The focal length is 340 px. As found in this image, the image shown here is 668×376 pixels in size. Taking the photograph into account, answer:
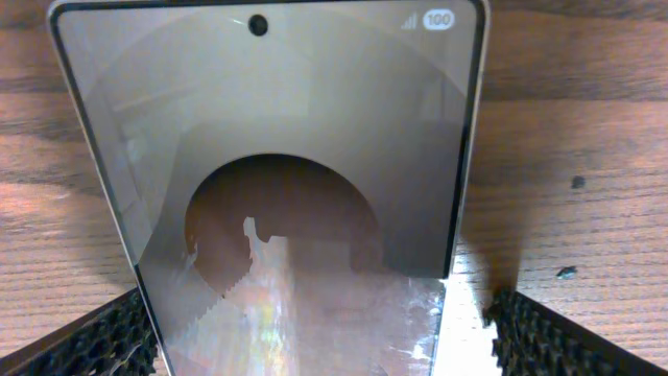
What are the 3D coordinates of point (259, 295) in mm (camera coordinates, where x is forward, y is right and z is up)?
(86, -20, -27)

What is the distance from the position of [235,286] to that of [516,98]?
0.255 ft

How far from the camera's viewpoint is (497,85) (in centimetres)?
7.0

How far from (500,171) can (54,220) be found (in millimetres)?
113

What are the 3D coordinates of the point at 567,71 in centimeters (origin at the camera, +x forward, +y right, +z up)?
(6.8, 4.7, 2.4)

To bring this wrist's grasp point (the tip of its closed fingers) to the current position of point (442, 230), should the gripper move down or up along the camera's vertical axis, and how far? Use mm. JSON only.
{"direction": "up", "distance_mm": 24}

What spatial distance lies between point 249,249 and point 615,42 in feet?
0.287

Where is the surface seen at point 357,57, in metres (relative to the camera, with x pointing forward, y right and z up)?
(0.060, 0.004, 0.023)

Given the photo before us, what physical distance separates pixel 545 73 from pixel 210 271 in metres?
0.087

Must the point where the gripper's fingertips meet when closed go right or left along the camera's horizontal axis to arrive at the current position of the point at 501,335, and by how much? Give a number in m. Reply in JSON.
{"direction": "right", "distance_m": 0.047}

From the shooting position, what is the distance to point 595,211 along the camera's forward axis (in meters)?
0.081

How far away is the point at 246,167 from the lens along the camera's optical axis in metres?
0.070

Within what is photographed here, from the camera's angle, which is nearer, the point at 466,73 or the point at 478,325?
the point at 466,73

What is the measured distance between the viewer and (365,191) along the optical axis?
0.072 metres

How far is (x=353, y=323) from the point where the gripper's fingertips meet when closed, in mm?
9

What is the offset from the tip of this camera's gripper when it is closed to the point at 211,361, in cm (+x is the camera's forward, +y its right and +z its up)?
(0.1, -3.5, -1.6)

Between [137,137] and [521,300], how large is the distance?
97 millimetres

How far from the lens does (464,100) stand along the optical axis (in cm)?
6.3

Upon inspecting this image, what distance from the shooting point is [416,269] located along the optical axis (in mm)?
80

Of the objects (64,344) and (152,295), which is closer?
(64,344)

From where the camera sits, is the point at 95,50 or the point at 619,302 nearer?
the point at 95,50

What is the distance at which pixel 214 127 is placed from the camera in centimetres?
6.7

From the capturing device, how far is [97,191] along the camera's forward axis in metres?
0.084

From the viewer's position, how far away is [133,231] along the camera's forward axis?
0.078 m
